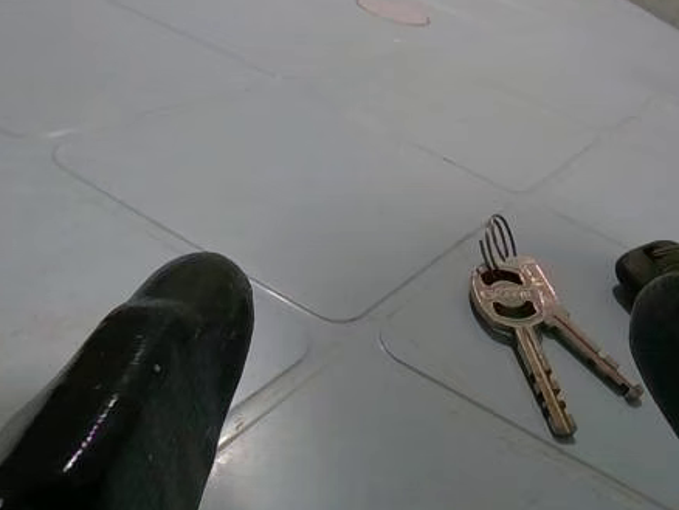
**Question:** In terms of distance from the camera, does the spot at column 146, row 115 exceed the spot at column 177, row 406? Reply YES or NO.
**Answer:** YES

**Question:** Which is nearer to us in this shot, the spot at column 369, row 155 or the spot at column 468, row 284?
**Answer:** The spot at column 468, row 284

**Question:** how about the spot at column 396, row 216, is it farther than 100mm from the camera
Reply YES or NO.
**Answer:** YES

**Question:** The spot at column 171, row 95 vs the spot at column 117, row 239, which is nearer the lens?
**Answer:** The spot at column 117, row 239

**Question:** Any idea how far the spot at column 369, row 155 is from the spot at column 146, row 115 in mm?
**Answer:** Approximately 83mm

